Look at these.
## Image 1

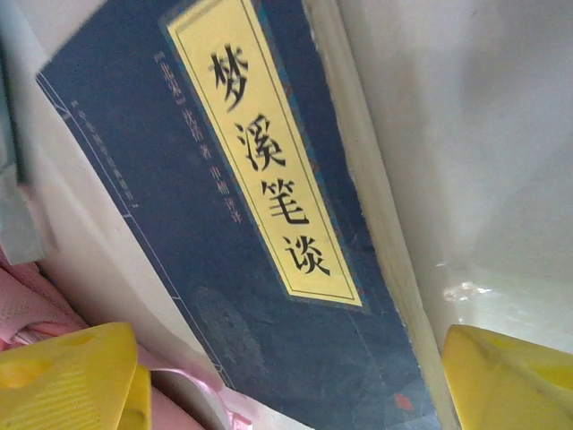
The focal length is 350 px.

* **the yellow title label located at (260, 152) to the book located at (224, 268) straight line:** 58 millimetres.
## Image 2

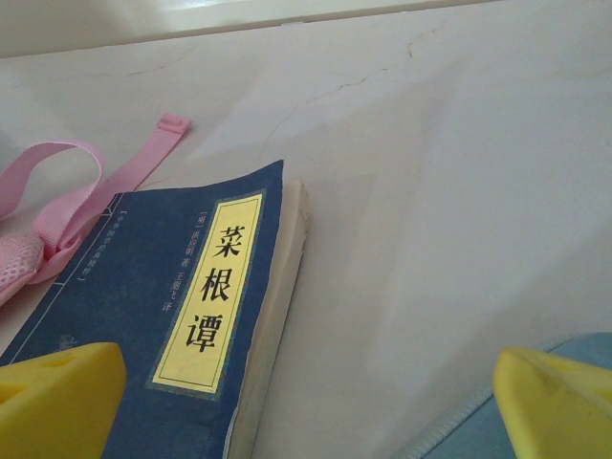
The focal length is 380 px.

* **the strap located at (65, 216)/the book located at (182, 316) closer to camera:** The book.
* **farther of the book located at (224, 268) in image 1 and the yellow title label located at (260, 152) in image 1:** The book.
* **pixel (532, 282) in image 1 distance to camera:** 89 millimetres.
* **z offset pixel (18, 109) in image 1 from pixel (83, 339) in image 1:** 100 millimetres.
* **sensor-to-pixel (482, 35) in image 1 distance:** 69 millimetres.
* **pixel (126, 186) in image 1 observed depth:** 148 millimetres.
